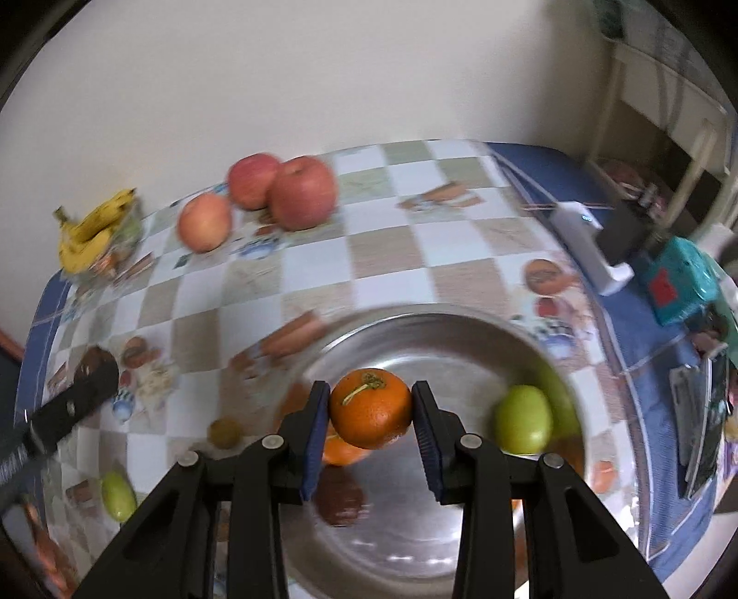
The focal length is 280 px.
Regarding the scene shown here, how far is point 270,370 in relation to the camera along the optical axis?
22.1 centimetres

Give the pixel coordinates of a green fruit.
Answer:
[117,496]

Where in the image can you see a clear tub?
[128,233]

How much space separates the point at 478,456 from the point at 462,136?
454 mm

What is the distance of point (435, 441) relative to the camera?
80 mm

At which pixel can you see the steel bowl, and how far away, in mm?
(438, 332), 204 mm

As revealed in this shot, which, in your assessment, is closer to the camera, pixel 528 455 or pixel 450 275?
pixel 528 455

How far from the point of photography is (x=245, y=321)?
0.240 meters

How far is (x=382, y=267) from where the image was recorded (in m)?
0.249

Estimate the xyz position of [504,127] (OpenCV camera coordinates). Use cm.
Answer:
(22.3, -30.9, 34.5)

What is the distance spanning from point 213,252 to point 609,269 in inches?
17.32

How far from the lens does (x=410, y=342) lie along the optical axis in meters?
0.209

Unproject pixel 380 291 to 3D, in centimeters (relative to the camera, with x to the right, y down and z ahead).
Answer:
(1.1, -2.1, 23.7)

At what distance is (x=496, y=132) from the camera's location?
35.5 cm

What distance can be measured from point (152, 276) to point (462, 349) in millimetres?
373

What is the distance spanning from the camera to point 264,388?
21.4 centimetres

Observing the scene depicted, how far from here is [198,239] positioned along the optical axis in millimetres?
269

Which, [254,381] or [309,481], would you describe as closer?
[309,481]

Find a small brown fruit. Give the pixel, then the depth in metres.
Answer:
(224, 432), 0.181 metres

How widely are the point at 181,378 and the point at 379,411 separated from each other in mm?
219

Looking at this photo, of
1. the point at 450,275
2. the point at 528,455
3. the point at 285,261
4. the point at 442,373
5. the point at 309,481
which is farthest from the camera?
the point at 285,261
